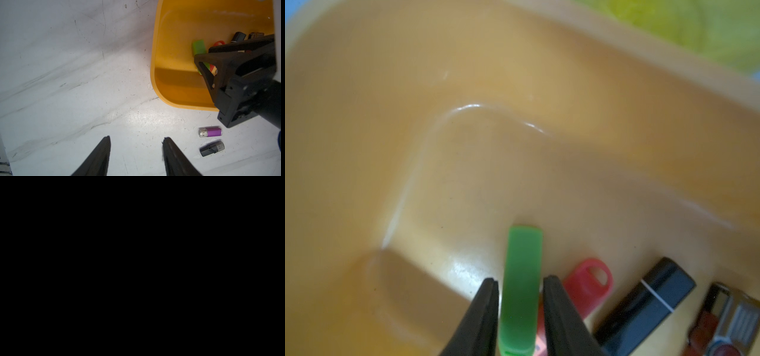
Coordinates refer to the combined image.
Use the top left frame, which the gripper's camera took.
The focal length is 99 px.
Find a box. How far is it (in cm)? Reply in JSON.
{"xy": [153, 68], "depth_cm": 13.4}
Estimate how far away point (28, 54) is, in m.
0.195
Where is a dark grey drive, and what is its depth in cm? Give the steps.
Pixel: (212, 148)
Opposite edges: (200, 152), (223, 144)
Apparent size = sqrt((223 - 200)^2 + (152 - 144)^2) = 24 px
Actual size ≈ 5.5 cm
Distance from the camera = focal length * actual size / apparent size = 99 * 5.5 / 24 = 22.7 cm
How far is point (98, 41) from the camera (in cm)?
18.9
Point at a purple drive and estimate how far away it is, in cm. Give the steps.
Pixel: (212, 131)
Opposite edges: (198, 133), (222, 131)
Apparent size = sqrt((222 - 198)^2 + (133 - 131)^2) = 24 px
Actual size ≈ 5.1 cm
Distance from the camera = focal length * actual size / apparent size = 99 * 5.1 / 24 = 21.0 cm
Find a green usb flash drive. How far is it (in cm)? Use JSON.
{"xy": [198, 46], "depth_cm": 17.7}
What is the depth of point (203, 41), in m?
0.183
